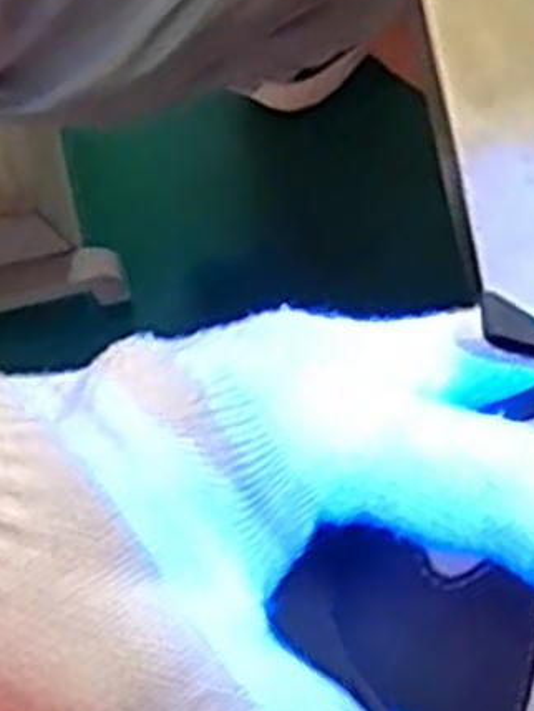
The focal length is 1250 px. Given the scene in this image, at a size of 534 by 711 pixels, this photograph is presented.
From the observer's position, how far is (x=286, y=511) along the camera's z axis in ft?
0.759

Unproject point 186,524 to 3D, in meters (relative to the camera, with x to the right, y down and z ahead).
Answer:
(-0.015, 0.031, 0.231)

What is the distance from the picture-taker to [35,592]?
226 millimetres

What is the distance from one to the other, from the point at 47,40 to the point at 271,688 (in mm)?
552

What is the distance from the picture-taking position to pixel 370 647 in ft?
0.820

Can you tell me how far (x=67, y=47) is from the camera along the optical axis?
71.4cm

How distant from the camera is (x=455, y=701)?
248 mm

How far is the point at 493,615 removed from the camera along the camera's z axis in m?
0.247

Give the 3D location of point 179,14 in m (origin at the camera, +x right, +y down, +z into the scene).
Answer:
(-0.049, -0.194, 0.717)

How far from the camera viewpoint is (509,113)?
43.9 centimetres

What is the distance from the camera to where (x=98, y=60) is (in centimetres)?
72.3

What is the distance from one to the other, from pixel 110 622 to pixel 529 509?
0.076 m

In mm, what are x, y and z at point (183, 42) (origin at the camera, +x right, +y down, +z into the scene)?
(-48, -182, 730)

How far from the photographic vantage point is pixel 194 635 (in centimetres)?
22.3
